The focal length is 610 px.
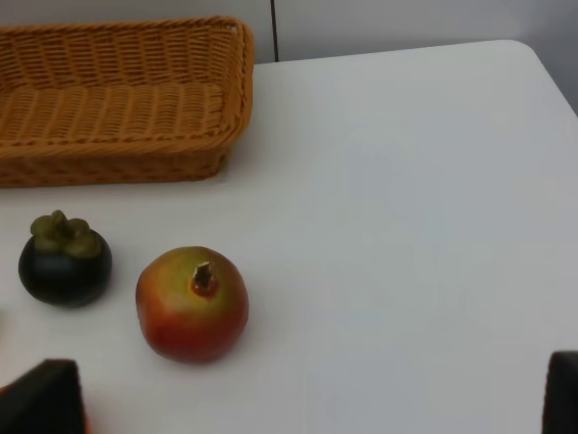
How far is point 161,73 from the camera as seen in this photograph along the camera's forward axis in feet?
2.158

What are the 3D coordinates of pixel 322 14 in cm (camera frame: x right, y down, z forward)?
(3.6, -21.5, 66.3)

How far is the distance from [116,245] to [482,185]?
0.307 m

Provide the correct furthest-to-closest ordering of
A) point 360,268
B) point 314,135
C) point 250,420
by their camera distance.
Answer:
point 314,135 > point 360,268 > point 250,420

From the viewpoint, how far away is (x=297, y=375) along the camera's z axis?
0.408 meters

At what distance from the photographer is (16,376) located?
421mm

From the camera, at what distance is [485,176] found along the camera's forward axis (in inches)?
20.70

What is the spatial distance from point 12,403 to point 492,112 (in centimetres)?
55.5

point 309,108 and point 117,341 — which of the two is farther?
point 309,108

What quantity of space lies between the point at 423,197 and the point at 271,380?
206 millimetres

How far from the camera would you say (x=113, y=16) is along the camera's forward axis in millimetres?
670

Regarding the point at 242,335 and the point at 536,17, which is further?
the point at 536,17

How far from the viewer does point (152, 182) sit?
544 mm

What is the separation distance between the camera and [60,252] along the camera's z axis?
1.417 feet

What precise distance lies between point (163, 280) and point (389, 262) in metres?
0.174

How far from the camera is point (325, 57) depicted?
0.702 metres

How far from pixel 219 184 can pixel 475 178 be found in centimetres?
22.1

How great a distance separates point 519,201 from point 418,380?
0.188 meters

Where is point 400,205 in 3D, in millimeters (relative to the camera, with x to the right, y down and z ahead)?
(92, -9, 509)

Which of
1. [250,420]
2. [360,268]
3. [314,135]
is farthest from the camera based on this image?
[314,135]

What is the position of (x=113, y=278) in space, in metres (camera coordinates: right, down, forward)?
(-0.135, 0.047, 0.475)

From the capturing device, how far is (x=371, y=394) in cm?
39.5

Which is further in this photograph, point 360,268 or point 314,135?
point 314,135
